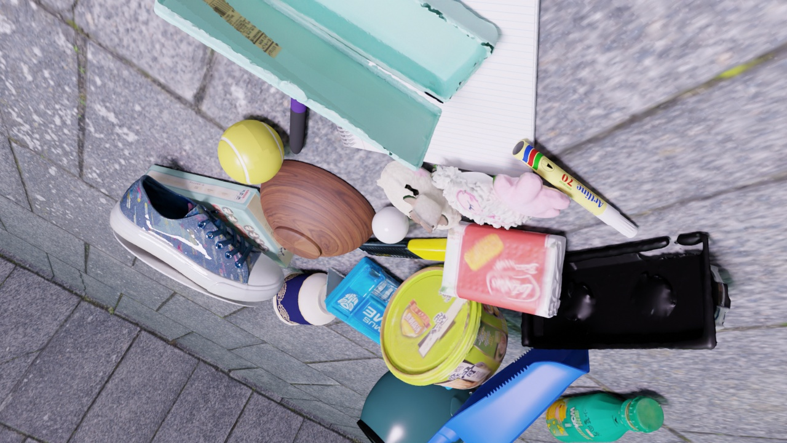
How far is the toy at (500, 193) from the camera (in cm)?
47.0
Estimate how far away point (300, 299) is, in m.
0.86
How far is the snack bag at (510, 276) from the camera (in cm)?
54.9
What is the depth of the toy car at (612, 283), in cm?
52.1
